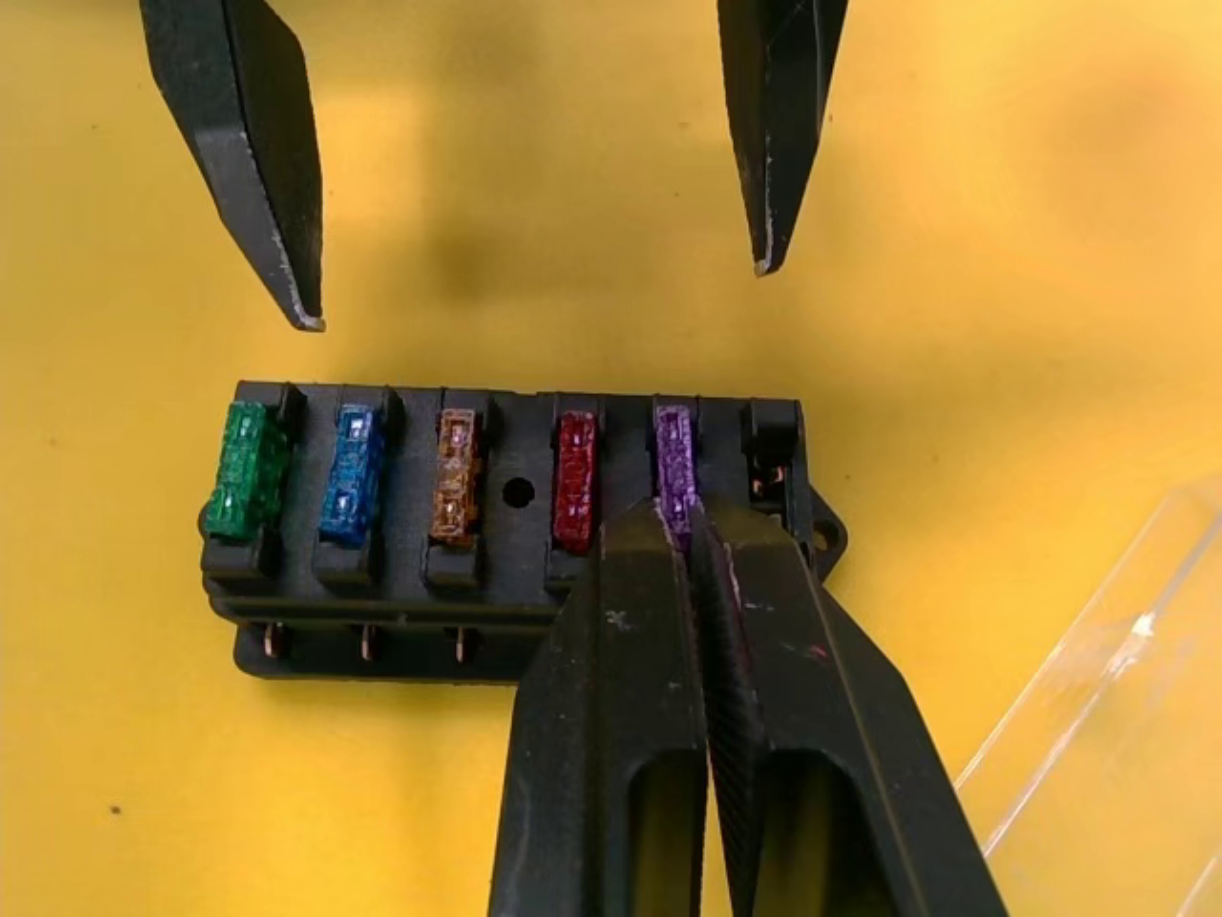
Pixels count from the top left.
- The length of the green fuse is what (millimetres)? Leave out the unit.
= 19
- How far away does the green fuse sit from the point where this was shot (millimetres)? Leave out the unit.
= 102
